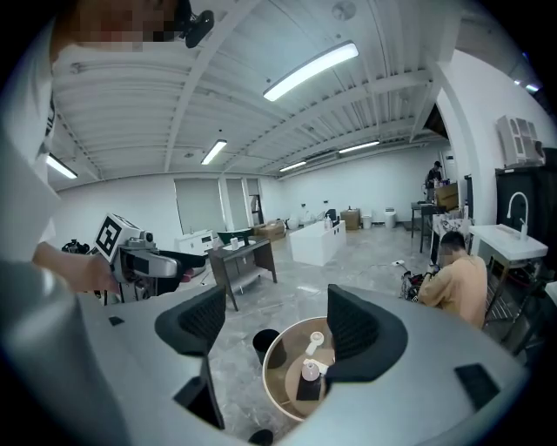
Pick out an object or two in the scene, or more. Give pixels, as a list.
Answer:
- container (311, 370)

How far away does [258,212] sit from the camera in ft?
19.890

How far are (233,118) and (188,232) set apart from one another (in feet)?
11.187

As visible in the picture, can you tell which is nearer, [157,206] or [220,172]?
[157,206]

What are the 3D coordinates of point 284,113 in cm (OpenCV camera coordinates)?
(14.1, -207.8, 211.6)

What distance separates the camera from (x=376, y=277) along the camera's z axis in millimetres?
1550

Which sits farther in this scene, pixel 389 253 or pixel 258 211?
pixel 258 211

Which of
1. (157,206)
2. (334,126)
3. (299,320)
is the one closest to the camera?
(299,320)

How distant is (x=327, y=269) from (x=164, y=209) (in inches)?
175.03

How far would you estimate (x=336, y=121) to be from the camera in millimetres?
2469

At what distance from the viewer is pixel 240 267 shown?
2050 millimetres

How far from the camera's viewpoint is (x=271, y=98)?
133.6 centimetres

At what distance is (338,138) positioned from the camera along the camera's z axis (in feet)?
10.740

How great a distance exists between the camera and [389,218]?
11.839ft

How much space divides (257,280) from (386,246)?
2822mm

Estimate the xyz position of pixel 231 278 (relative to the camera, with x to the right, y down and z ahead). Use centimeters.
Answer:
(-70.0, 88.9, 189.3)

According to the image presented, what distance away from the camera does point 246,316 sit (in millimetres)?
1338

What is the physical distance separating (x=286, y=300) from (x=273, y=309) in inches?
8.40
